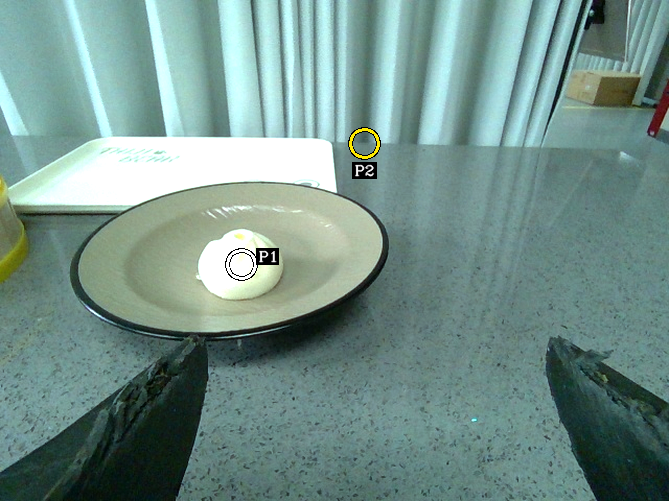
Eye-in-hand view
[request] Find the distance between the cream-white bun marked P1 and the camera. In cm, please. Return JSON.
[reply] {"result_cm": 27.3}
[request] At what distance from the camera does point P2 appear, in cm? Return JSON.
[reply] {"result_cm": 72.1}
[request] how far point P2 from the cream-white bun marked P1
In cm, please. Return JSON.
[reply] {"result_cm": 50.4}
